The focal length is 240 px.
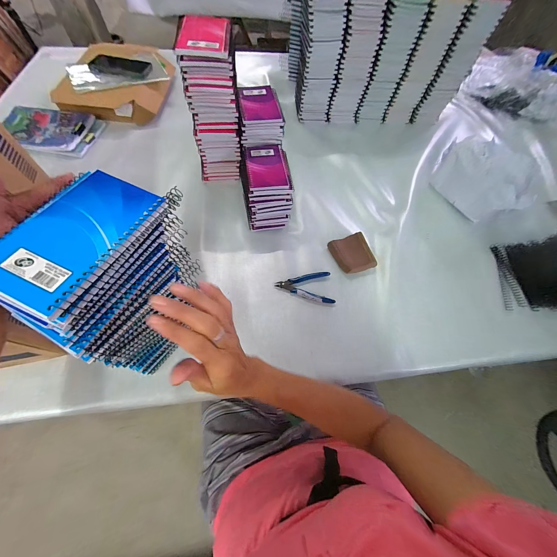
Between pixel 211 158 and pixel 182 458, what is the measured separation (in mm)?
1264

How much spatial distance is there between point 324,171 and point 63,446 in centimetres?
134.9

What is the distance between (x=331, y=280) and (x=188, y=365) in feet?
1.230

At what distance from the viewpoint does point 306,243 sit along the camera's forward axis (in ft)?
1.871

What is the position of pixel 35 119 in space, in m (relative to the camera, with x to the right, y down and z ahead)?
(-0.686, -0.449, 0.678)

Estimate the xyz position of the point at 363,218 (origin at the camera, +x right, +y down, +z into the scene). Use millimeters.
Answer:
(214, -150, 607)

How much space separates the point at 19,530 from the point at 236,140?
1413mm

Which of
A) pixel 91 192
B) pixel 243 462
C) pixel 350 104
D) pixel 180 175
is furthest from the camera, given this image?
pixel 350 104

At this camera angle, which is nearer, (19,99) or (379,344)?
(379,344)

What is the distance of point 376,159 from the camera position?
2.365 ft

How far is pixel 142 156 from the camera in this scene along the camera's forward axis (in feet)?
2.216

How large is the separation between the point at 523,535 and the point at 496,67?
54.60 inches

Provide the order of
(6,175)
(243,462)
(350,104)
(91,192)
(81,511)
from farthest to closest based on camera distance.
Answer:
(81,511)
(350,104)
(243,462)
(6,175)
(91,192)

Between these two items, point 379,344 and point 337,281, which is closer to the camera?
point 379,344

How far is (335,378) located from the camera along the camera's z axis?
0.437 meters

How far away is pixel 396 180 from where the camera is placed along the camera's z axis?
2.238 ft

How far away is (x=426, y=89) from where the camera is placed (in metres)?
0.751

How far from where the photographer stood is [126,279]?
24.2 cm

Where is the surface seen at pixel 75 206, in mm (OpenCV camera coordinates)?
(-179, -64, 212)

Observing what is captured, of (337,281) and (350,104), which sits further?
(350,104)

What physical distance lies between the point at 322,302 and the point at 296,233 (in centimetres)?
18.9

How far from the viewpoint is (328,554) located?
8.10 inches

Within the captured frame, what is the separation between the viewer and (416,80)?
2.385ft
